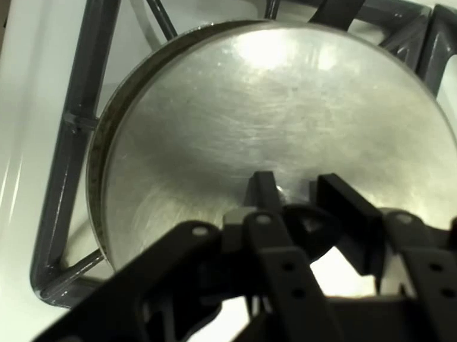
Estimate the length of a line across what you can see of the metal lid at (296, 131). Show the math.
Actual span ~ 13.3 cm
Opposite edges: (105, 155), (442, 114)
Apparent span = sqrt((442 - 105)**2 + (155 - 114)**2) = 339 px
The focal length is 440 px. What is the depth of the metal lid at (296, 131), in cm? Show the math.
Distance from the camera = focal length * actual span / apparent span = 440 * 13.3 / 339 = 17.3 cm
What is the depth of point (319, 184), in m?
0.16
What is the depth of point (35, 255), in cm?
29.6
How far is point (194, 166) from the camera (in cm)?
16.9
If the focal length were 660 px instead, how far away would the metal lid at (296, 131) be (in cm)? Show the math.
Distance from the camera = focal length * actual span / apparent span = 660 * 13.3 / 339 = 25.9 cm
